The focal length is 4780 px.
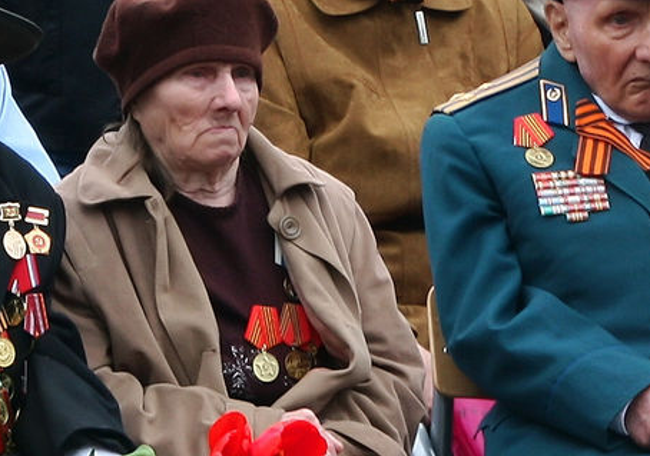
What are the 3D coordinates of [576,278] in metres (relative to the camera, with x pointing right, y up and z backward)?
(0.56, -0.11, -10.67)

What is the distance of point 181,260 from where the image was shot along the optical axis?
419 inches

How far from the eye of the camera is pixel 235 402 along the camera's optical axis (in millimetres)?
10369

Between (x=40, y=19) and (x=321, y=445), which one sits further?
(x=40, y=19)

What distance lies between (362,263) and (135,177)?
70 centimetres

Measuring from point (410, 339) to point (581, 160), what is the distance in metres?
0.73

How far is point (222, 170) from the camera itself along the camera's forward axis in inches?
432

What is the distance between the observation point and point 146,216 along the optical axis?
10.7 metres

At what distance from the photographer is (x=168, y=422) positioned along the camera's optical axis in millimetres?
10164

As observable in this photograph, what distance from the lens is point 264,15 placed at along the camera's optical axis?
11010mm

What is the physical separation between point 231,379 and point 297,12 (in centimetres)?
244

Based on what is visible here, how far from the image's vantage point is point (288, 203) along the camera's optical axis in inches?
434

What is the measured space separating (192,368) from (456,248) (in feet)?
2.18

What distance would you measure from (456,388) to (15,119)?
2.18m

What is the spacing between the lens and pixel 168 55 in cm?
1081

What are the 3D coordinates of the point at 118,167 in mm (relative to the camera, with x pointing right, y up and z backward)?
(-471, 137, -10891)

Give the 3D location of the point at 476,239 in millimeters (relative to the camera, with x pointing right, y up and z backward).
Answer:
(339, -26, -10723)

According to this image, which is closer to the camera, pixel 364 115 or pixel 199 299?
pixel 199 299

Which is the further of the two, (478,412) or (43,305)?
(478,412)

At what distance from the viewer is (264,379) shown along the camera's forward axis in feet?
34.9

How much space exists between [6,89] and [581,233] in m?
2.50

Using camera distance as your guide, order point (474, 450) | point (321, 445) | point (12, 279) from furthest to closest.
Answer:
1. point (474, 450)
2. point (12, 279)
3. point (321, 445)

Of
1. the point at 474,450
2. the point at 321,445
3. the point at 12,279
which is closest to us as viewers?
the point at 321,445
